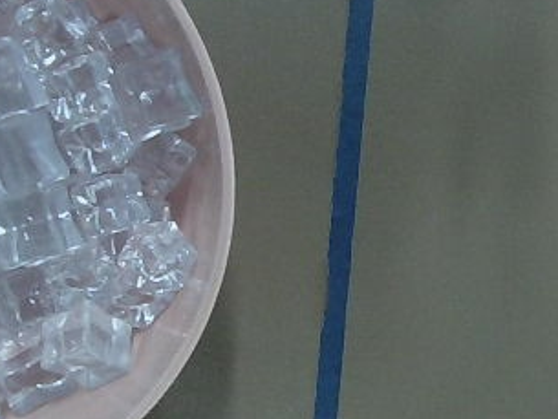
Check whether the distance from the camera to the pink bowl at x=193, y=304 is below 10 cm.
No
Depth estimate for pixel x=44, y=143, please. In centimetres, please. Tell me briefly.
Approximately 29.1 cm.
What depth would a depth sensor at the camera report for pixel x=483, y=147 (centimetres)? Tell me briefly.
Looks like 34.8 cm.
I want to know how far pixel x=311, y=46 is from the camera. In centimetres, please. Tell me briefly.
Around 34.6 cm.
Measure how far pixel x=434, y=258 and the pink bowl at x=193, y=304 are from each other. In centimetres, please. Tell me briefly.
~12.3 cm
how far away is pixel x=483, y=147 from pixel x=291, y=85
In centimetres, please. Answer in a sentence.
I'd say 8.3 cm.
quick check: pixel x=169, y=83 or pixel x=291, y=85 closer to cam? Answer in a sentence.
Pixel x=169, y=83 is closer.
